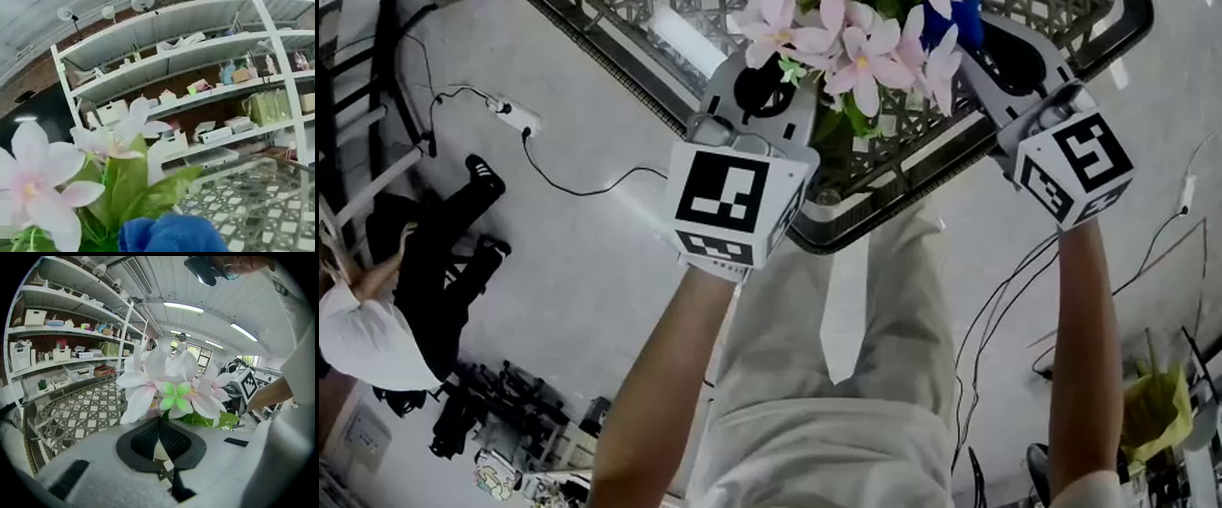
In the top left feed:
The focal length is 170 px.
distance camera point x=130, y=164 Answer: That's 13.1 centimetres.
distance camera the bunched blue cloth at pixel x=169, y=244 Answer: That's 8.0 centimetres.
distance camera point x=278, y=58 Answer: That's 143.5 centimetres.
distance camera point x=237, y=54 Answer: That's 189.7 centimetres.
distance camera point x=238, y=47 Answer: That's 166.8 centimetres.
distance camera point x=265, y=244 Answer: That's 15.0 centimetres.
